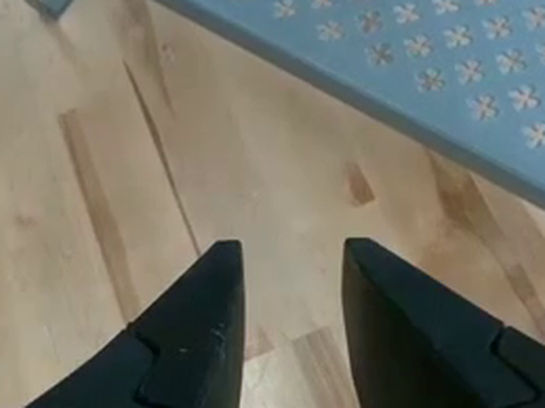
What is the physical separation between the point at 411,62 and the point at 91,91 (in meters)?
0.215

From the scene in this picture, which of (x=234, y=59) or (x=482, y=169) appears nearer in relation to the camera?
(x=482, y=169)

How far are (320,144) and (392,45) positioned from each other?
0.142 metres

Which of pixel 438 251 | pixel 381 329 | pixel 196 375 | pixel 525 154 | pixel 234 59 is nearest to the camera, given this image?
pixel 196 375

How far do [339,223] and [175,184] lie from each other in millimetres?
84

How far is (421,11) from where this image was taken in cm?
20.2

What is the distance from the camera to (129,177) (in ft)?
1.140

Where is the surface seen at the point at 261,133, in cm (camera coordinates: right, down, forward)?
(-0.6, -3.6, 34.5)

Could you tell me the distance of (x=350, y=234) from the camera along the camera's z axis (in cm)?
32.7

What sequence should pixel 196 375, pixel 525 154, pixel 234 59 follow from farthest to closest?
pixel 234 59, pixel 525 154, pixel 196 375

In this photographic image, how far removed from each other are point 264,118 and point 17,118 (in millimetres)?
134

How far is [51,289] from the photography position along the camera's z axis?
0.338m

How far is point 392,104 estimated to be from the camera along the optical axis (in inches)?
7.67

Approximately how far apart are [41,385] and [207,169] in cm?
13.1

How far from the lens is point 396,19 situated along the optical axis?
0.201m

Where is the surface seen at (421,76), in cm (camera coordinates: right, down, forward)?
(4.3, -3.7, 19.7)

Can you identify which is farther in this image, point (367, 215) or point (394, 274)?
point (367, 215)

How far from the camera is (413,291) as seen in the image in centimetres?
8.8

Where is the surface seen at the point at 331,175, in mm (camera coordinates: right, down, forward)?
(28, -14, 335)

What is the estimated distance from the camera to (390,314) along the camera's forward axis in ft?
0.280

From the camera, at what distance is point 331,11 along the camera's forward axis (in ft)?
0.670

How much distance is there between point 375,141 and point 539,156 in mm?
149

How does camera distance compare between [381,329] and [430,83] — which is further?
[430,83]
